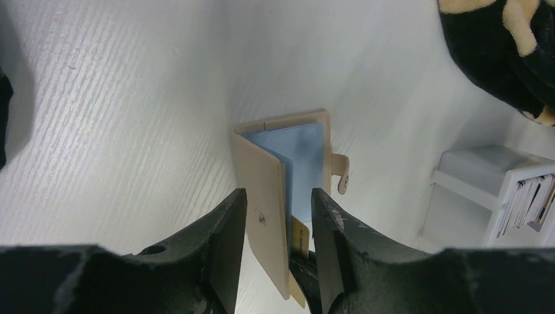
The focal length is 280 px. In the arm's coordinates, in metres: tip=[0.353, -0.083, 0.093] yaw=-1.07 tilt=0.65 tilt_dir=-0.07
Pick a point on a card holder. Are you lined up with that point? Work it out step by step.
Card holder: at (276, 167)
Where the gripper would land if lowered vertically: (266, 179)
Gap right in the image ≈ 0.004 m
Gap up in the image ≈ 0.011 m
Image right, in the arm's axes = (cos(yaw), sin(yaw)) = (cos(-1.07), sin(-1.07)) = (0.480, -0.877)
Image up, in the arm's axes = (-sin(yaw), cos(yaw)) = (0.877, 0.480)
Move = gap right × image right + gap up × image up = 0.004 × (0.480, -0.877) + 0.011 × (0.877, 0.480) = (0.012, 0.002) m
Goal = tip + move = (0.353, -0.083) + (0.012, 0.002) = (0.365, -0.081) m
Distance to move = √(0.012² + 0.002²) = 0.012 m
Lined up (within 0.02 m)? 0.012 < 0.02, so yes
